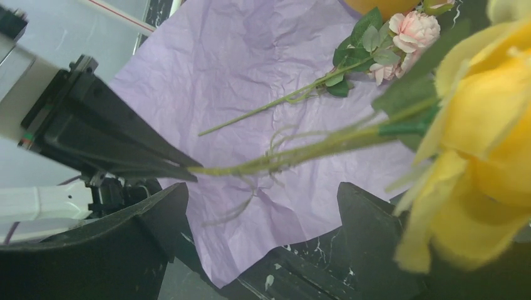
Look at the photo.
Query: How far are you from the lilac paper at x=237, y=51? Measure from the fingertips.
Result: about 17.5 in
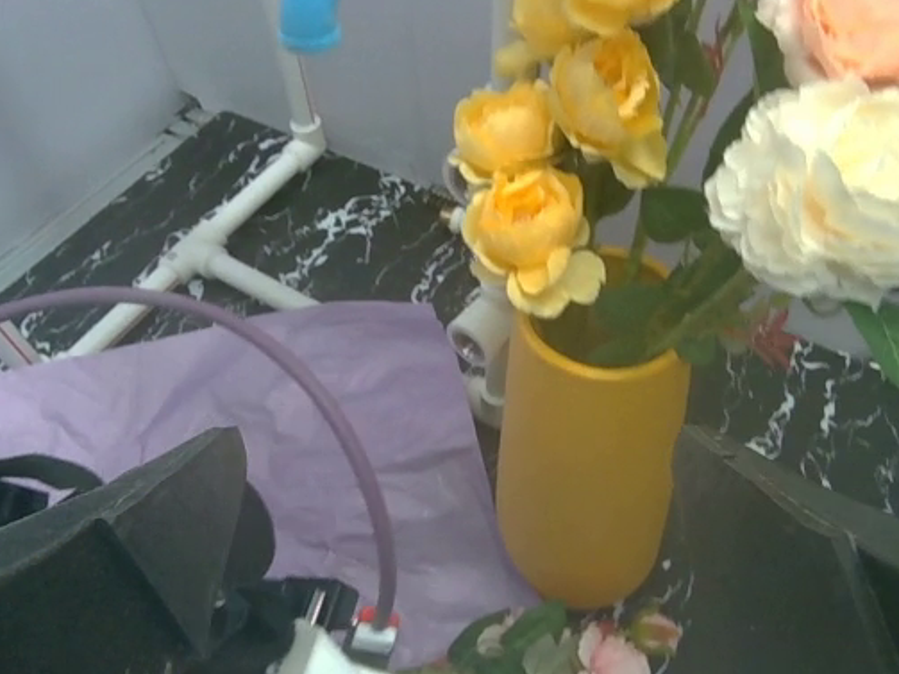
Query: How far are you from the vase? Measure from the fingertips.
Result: about 9.4 in
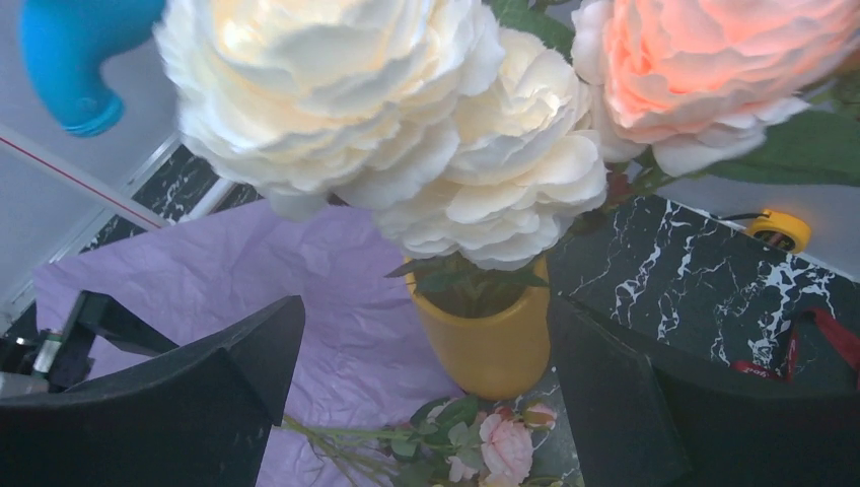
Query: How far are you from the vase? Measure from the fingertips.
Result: about 6.5 in
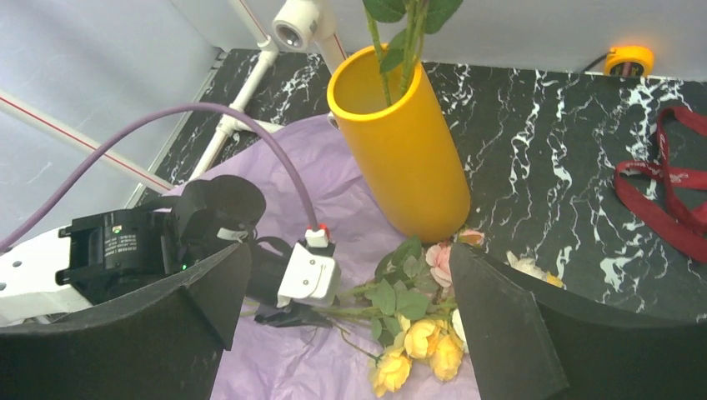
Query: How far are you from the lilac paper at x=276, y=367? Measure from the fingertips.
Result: about 17.3 in
